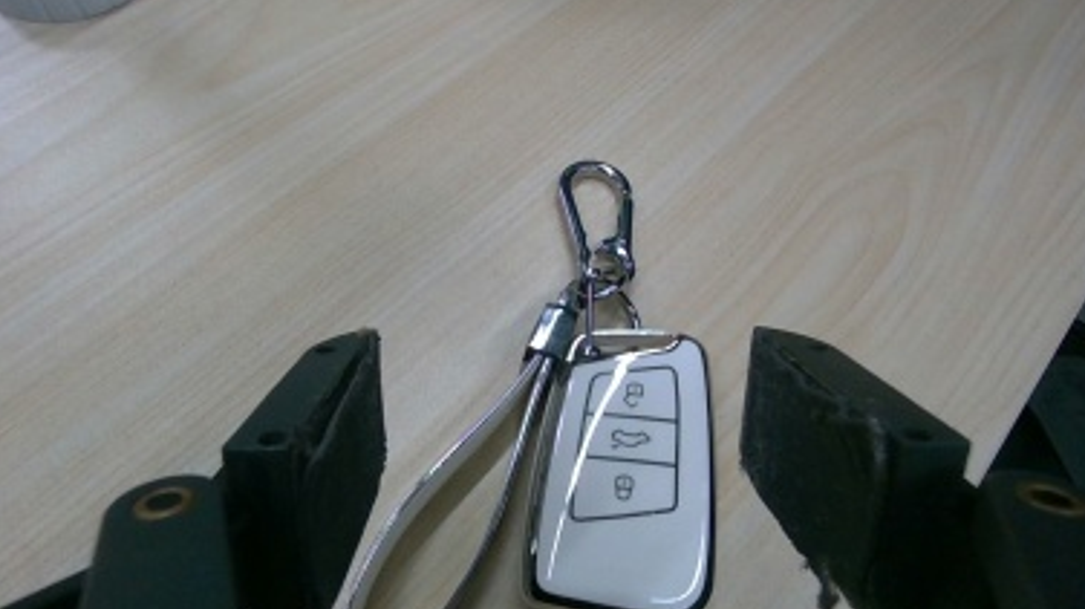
- Does the silver carabiner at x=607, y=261 span more than 32 millimeters in width? Format: JSON
- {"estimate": false}
- In screen terms, is the silver carabiner up or down from the key fob? Format: JSON
- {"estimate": "up"}
